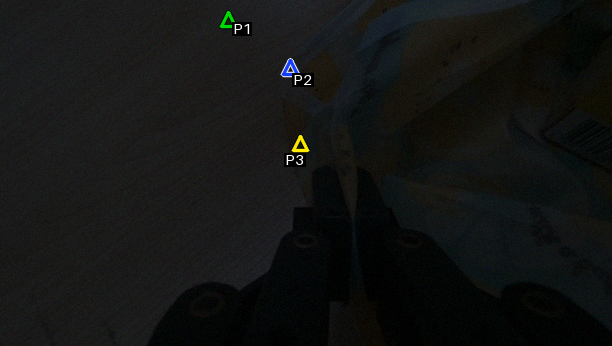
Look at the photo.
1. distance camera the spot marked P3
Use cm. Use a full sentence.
The spot marked P3 is at a depth of 12.5 cm.
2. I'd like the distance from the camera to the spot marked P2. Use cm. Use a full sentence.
Relative to the camera, the spot marked P2 sits at a depth of 14.1 cm.
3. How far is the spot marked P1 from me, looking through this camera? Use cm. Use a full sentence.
The camera depth at the spot marked P1 is 17.0 cm.
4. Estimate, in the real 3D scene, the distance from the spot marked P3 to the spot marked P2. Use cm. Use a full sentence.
Going straight from the spot marked P3 to the spot marked P2 covers 3.9 cm.
